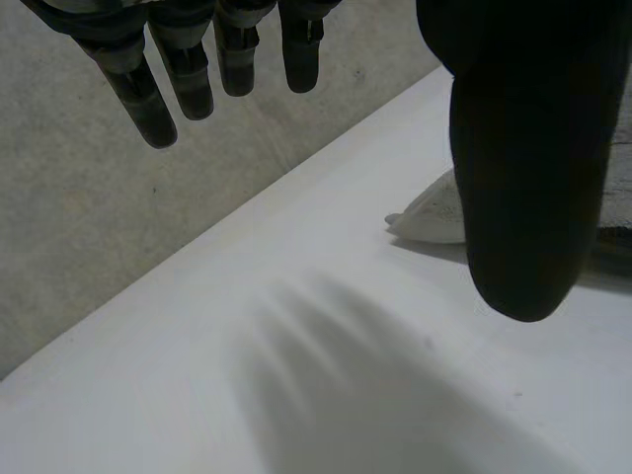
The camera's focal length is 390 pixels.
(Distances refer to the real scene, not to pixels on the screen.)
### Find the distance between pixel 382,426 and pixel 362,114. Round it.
roughly 65 cm

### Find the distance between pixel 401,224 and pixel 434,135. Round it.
roughly 21 cm

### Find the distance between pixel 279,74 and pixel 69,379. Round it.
roughly 54 cm

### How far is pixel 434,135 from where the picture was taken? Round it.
Approximately 45 cm.

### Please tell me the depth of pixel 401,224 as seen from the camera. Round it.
30 cm from the camera.

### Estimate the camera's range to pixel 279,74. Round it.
66 cm or so.

